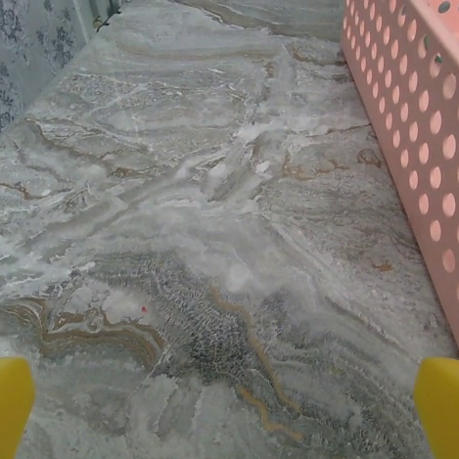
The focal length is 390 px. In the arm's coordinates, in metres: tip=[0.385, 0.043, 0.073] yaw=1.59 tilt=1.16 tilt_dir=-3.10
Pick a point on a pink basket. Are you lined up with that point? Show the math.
Pink basket: pixel (446, 147)
Going straight down, the gripper lands at: (229, 437)
Gap right in the picture ≈ 0.085 m
Gap up in the picture ≈ 0.085 m
Picture right, in the arm's axes = (cos(yaw), sin(yaw)) = (cos(1.59), sin(1.59)) = (-0.019, 1.000)
Picture up, in the arm's axes = (-sin(yaw), cos(yaw)) = (-1.000, -0.019)
Move = gap right × picture right + gap up × picture up = 0.085 × (-0.019, 1.000) + 0.085 × (-1.000, -0.019) = (-0.087, 0.083) m
Goal = tip + move = (0.385, 0.043) + (-0.087, 0.083) = (0.298, 0.126) m
Length of the move = √((-0.087)² + 0.083²) = 0.120 m
Lined up (within 0.02 m)? 0.120 ≥ 0.02, so no
